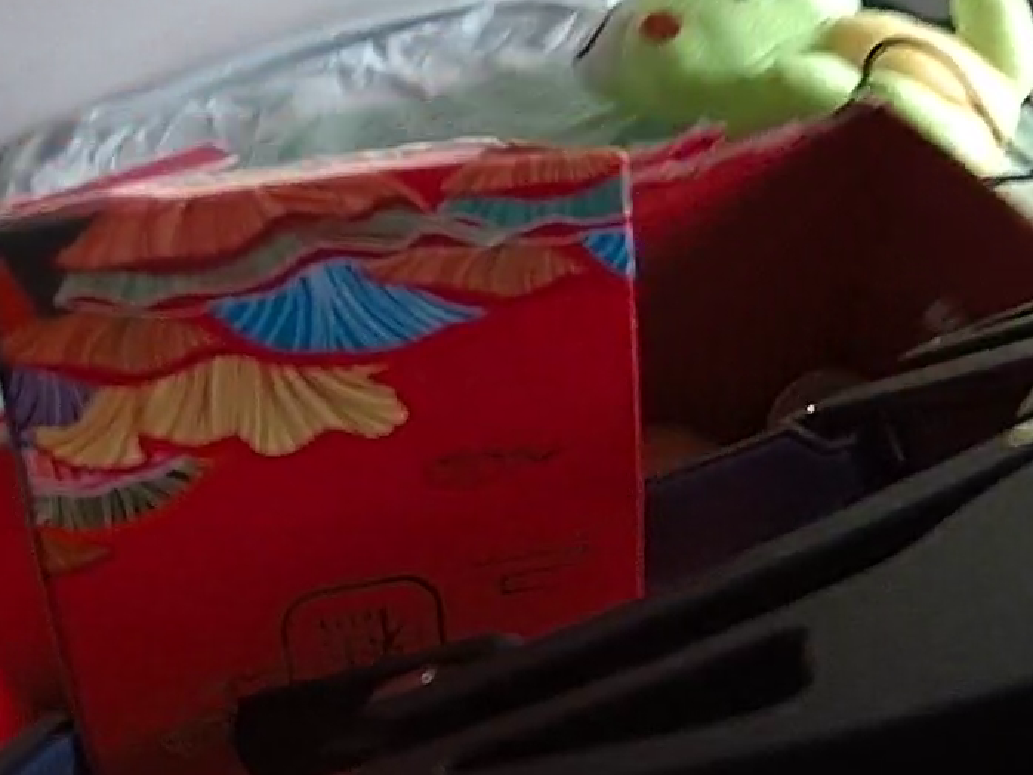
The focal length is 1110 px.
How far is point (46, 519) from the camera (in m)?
0.125
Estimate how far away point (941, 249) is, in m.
0.264
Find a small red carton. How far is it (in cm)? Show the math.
Location: (320, 413)
Endpoints: (55, 628), (640, 519)
Size in the image = √((640 - 55)² + (628 - 519)²) = 595 px
Actual size ≈ 7.5 cm
Depth = focal length · actual size / size in the image = 1110 · 7.5 / 595 = 14.0 cm
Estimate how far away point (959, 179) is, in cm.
24.6
